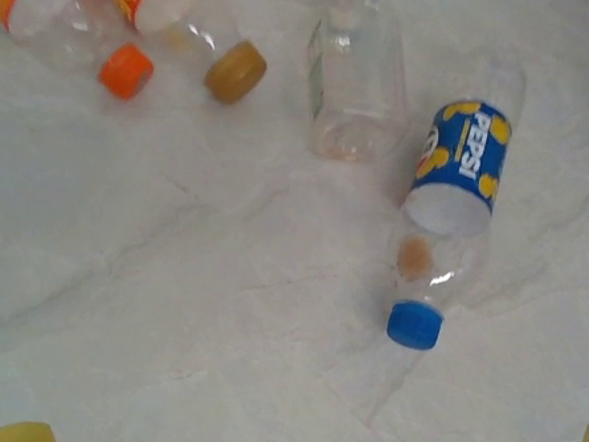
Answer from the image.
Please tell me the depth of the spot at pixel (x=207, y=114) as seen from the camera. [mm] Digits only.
354
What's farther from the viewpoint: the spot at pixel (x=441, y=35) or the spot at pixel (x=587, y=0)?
spot at pixel (x=587, y=0)
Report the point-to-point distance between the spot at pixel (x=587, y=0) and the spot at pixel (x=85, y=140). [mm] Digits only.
544
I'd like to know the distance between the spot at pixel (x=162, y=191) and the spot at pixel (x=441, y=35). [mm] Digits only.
292
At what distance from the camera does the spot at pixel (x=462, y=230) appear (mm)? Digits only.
319
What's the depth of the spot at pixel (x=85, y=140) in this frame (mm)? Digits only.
320
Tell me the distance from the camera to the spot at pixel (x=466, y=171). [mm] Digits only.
326
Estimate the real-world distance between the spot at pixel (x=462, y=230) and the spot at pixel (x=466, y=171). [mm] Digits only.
38
